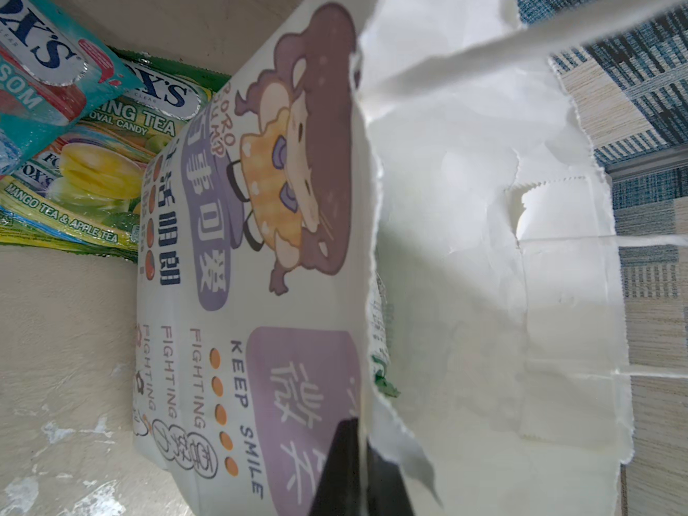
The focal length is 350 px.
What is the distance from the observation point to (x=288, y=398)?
108 millimetres

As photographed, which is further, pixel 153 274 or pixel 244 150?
pixel 153 274

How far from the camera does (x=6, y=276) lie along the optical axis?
245 mm

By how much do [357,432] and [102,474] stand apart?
27.4cm

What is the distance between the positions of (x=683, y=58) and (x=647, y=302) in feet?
1.463

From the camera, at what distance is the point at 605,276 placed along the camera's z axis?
0.680 ft

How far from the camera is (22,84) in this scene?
0.729ft

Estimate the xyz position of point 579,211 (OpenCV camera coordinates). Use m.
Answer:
(0.139, -0.026, 0.198)

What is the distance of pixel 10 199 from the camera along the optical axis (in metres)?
0.234

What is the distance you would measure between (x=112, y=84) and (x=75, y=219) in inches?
3.59

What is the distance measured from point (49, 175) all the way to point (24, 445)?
168 mm

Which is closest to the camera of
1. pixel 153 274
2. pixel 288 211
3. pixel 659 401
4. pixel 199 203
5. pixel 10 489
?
pixel 288 211

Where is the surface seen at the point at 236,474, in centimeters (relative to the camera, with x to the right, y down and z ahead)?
(-4.0, 7.6, 13.7)

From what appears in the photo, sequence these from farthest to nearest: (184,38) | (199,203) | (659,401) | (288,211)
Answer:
(659,401), (184,38), (199,203), (288,211)

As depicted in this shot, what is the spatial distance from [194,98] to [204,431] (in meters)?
0.246

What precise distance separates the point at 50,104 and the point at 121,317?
5.65 inches

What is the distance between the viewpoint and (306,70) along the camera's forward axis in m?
0.090

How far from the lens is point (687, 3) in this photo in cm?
43.9

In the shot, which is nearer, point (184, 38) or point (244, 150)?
point (244, 150)

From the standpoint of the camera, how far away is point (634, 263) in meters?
0.748

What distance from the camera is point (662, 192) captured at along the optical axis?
0.729 m

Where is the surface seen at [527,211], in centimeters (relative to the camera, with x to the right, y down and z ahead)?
(11.5, -2.8, 21.1)

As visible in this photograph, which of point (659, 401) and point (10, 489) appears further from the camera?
point (659, 401)
